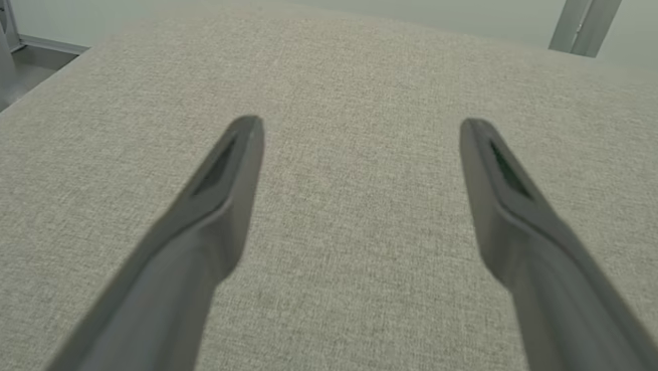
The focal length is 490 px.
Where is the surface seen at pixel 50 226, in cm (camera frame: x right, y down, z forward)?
(-13.5, 1.9, 24.5)

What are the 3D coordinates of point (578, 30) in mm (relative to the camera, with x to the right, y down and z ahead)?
(385, -236, 712)

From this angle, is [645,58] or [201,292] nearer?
[201,292]

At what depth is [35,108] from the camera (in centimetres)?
32.6

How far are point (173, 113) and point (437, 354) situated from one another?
212 millimetres

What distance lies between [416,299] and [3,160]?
0.791 feet

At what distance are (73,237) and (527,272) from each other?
8.83 inches

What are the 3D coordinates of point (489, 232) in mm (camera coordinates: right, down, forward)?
(28, 8, 86)

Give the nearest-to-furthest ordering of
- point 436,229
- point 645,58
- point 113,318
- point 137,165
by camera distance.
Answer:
1. point 113,318
2. point 436,229
3. point 137,165
4. point 645,58

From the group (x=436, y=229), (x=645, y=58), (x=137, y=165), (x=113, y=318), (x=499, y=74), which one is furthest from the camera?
(x=645, y=58)

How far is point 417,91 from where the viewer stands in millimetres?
349

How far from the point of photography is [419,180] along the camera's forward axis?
279 millimetres

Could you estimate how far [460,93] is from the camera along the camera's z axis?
35.1 cm

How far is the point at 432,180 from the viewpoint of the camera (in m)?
0.280

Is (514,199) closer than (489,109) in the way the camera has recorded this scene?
Yes

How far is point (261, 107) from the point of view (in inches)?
12.71

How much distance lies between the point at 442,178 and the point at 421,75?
4.68 inches

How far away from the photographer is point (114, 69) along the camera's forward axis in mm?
361

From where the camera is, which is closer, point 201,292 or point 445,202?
point 201,292

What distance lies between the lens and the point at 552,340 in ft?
0.224

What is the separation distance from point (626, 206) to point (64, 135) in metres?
0.333

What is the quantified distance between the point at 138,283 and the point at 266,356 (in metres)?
0.147

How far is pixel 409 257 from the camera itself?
0.242 m
